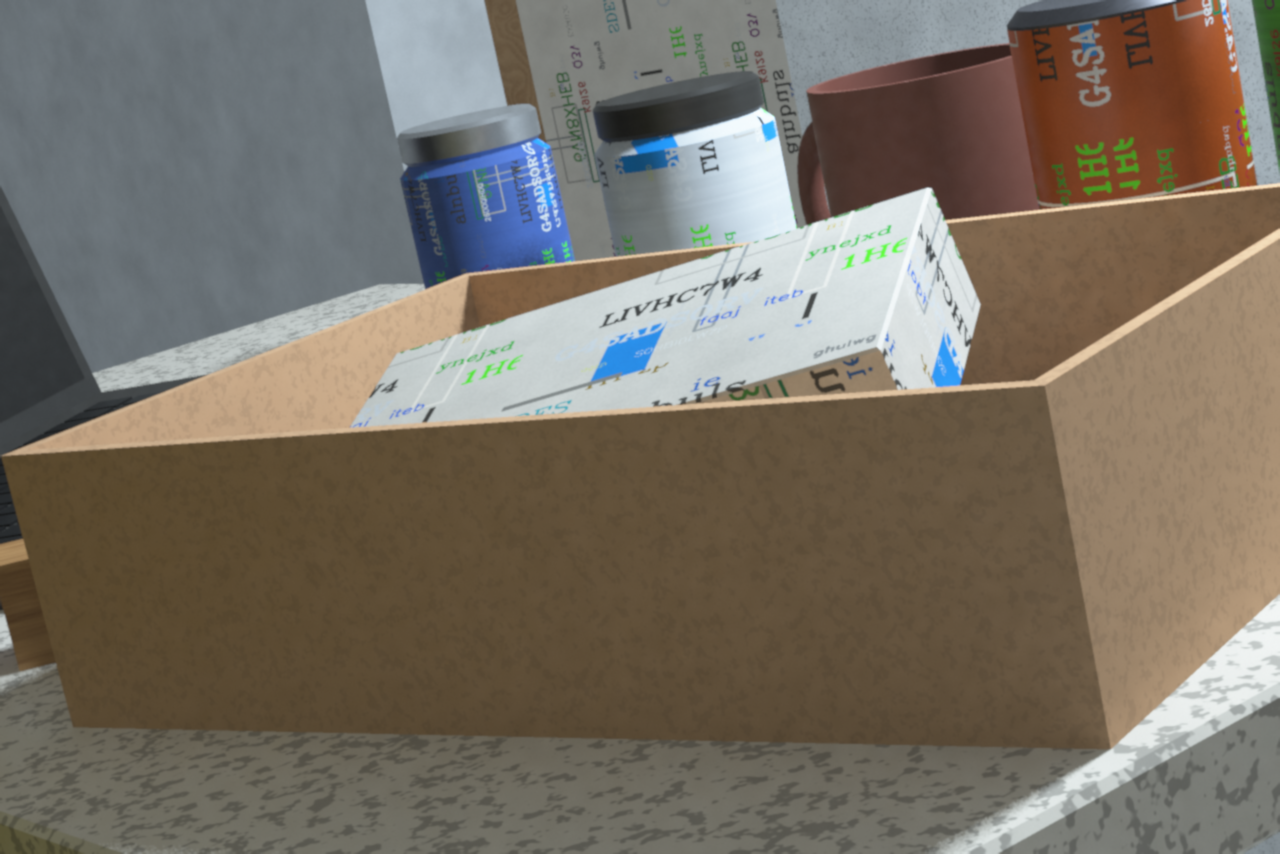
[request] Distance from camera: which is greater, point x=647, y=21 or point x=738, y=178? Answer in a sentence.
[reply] Checking point x=647, y=21 against point x=738, y=178, the farther from the camera turns out to be point x=647, y=21.
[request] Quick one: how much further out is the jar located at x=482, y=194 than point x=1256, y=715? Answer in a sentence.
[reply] Measured from the camera, the jar located at x=482, y=194 sits behind point x=1256, y=715 by 24.4 in.
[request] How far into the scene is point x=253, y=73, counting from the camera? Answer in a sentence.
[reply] Along the camera's viewing axis, point x=253, y=73 is 79.5 in out.
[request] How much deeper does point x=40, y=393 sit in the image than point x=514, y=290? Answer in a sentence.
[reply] Taking point x=514, y=290 as the reference, point x=40, y=393 is farther away by 12.5 in.
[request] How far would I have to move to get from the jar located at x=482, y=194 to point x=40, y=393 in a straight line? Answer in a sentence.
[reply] Going straight from the jar located at x=482, y=194 to point x=40, y=393 covers 8.2 in.
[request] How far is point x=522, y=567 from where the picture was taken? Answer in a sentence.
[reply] From the viewpoint of this photo, point x=522, y=567 is 23.5 in away.
